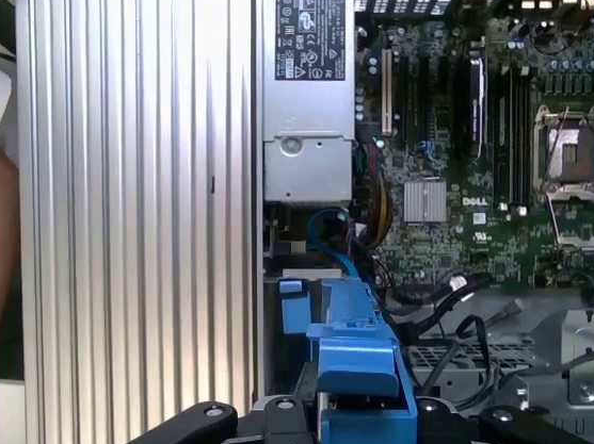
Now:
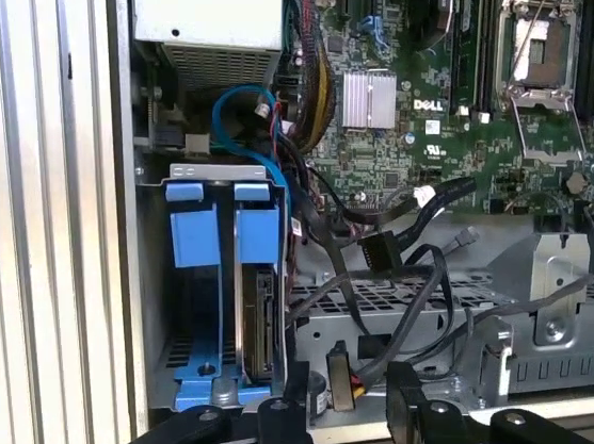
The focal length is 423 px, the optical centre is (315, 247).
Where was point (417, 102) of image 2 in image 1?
[465, 199]
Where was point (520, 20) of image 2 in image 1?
[552, 130]
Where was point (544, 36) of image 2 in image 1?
[575, 141]
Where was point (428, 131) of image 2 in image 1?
[475, 222]
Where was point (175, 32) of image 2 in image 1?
[288, 194]
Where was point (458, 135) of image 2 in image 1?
[501, 224]
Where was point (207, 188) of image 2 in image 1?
[304, 283]
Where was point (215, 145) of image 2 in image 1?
[310, 246]
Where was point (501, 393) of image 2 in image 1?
hidden
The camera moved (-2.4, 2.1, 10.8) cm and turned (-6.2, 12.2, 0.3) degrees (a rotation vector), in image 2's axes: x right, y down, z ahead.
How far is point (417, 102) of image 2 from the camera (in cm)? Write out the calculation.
In image 1: (465, 199)
Lens distortion: small
Corrected for the turn = (465, 199) rotated by (6.2, -12.2, -0.3) degrees = (371, 155)
Parallax in y = 155 - 102 = 53 px
Pixels from centre = 155 - 247 = -92 px
Depth = (focal length * move down - pixels from centre * move ahead) / parallax = (423 * 2.1 - (-92) * 10.8) / 53 = (888.3 - (-993.6)) / 53 = 1881.9 / 53 = 35.5 cm
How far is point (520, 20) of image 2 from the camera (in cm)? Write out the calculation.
In image 1: (552, 130)
Lens distortion: small
Corrected for the turn = (552, 130) rotated by (6.2, -12.2, -0.3) degrees = (450, 91)
Parallax in y = 91 - 20 = 71 px
Pixels from centre = 91 - 247 = -156 px
Depth = (focal length * move down - pixels from centre * move ahead) / parallax = (423 * 2.1 - (-156) * 10.8) / 71 = (888.3 - (-1684.8)) / 71 = 2573.1 / 71 = 36.2 cm
